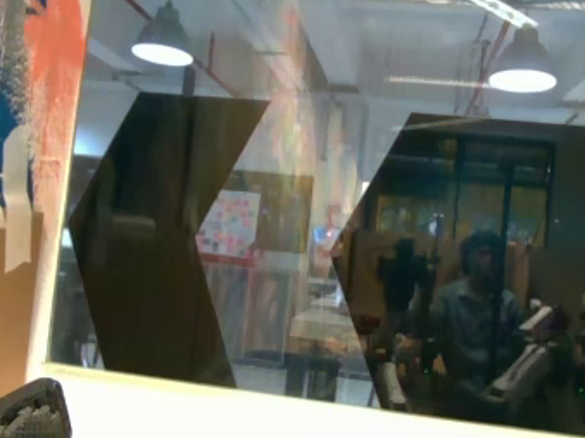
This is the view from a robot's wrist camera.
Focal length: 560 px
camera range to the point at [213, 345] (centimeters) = 81.7
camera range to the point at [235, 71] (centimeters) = 82.5
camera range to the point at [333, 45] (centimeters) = 79.8
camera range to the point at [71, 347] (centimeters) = 85.8
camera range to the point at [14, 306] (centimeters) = 78.0
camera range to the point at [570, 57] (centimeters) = 74.0
